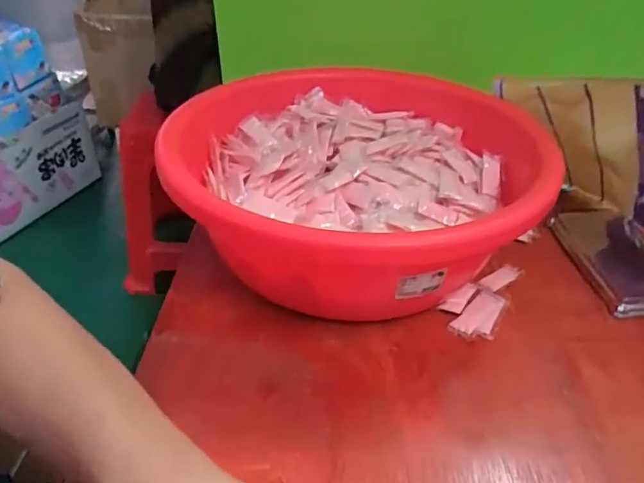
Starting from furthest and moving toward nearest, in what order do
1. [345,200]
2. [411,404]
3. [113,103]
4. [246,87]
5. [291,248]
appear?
1. [113,103]
2. [246,87]
3. [345,200]
4. [411,404]
5. [291,248]

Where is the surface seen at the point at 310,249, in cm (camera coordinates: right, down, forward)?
(-0.7, 0.5, 30.3)

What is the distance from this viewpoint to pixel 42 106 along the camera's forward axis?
160.9 cm

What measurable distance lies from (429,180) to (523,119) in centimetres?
8.9

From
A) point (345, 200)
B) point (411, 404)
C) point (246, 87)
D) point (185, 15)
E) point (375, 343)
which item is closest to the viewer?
point (411, 404)

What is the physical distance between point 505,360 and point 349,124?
0.834 ft

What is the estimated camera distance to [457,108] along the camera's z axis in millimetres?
473

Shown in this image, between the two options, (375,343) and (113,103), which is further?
(113,103)

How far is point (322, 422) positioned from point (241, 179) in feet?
0.677

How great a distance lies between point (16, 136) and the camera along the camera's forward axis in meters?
1.543

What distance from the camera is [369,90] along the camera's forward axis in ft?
1.712

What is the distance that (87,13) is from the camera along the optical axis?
1327mm

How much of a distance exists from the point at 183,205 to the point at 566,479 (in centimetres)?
29.8

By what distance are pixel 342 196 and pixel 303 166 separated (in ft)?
0.149

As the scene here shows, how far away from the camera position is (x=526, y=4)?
0.381 m

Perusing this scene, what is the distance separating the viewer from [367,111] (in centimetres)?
51.9

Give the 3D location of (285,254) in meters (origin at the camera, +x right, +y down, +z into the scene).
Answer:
(-0.023, 0.008, 0.322)

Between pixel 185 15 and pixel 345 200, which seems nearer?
pixel 345 200

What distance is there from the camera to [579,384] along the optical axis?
36.3cm

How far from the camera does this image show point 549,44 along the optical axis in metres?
0.444

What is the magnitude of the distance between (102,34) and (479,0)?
4.237ft

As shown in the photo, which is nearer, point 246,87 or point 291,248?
point 291,248

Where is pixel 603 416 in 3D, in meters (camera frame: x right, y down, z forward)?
(0.190, 0.118, 0.343)
